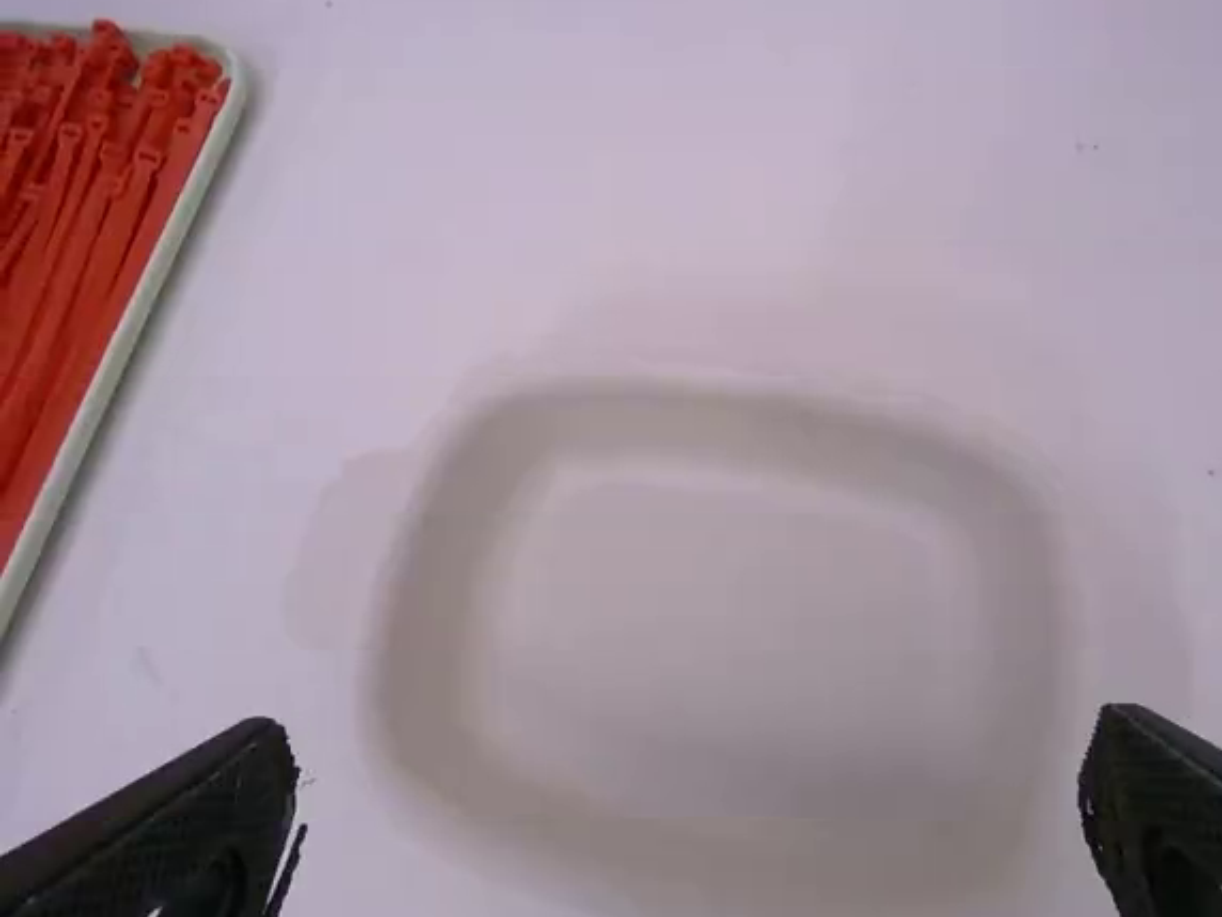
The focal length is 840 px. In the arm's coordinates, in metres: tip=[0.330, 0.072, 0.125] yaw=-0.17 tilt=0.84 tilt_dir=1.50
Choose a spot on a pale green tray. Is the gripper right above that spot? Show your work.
Pale green tray: at (101, 390)
Where the gripper would land: (752, 777)
Gap right in the picture ≈ -0.233 m
Gap up in the picture ≈ 0.133 m
Picture right, in the arm's axes = (cos(yaw), sin(yaw)) = (cos(-0.17), sin(-0.17)) = (0.986, -0.169)
Picture up, in the arm's axes = (-sin(yaw), cos(yaw)) = (0.169, 0.986)
Move = gap right × picture right + gap up × picture up = -0.233 × (0.986, -0.169) + 0.133 × (0.169, 0.986) = (-0.207, 0.171) m
Goal = tip + move = (0.330, 0.072) + (-0.207, 0.171) = (0.123, 0.243) m
Length of the move = √((-0.207)² + 0.171²) = 0.268 m
Lined up (within 0.02 m)? 0.268 ≥ 0.02, so no
